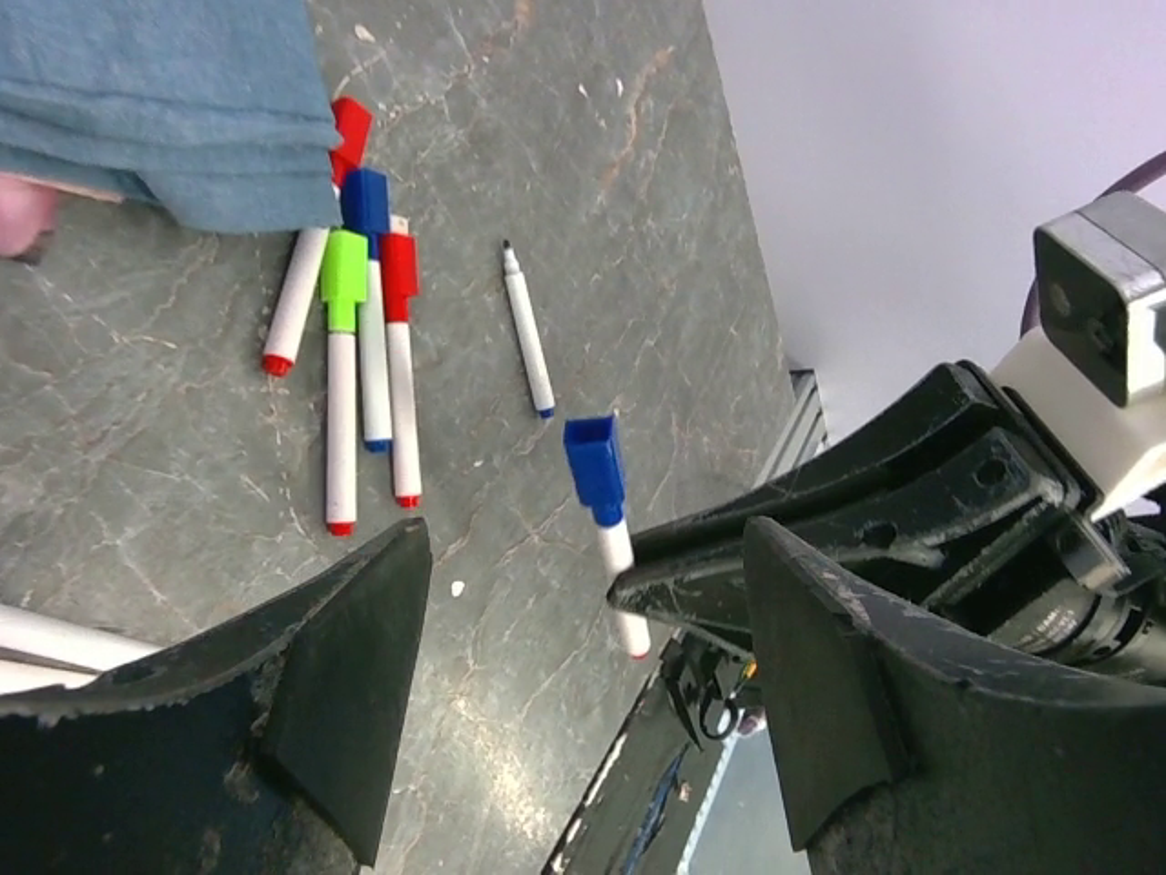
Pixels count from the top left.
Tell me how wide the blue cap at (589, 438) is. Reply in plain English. The blue cap at (589, 438) has a width of 1.3 cm.
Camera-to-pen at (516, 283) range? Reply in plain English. The pen at (516, 283) appears at a camera distance of 33.7 cm.
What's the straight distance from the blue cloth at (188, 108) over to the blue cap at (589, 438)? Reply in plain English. Measured in 3D, the distance from the blue cloth at (188, 108) to the blue cap at (589, 438) is 13.3 cm.
